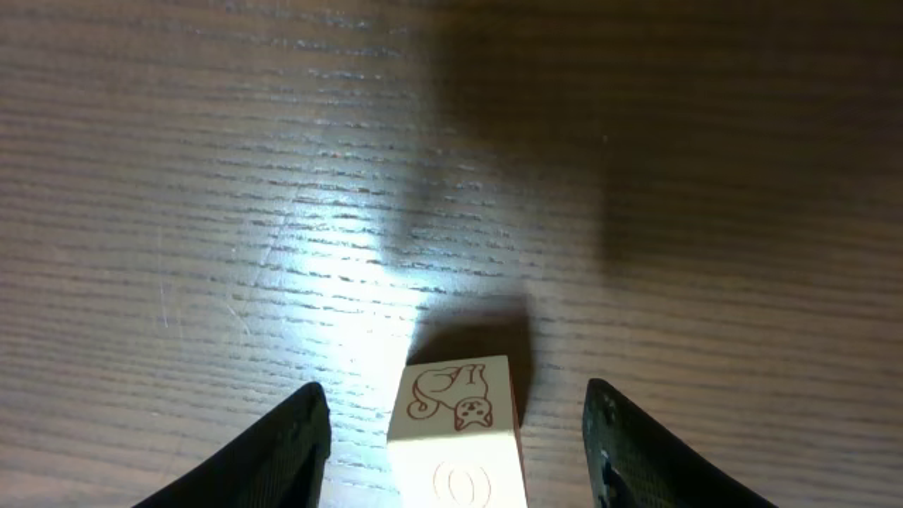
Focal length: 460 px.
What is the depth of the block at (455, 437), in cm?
10.6
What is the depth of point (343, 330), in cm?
12.9
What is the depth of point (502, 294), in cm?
12.2
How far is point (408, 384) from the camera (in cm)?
12.2
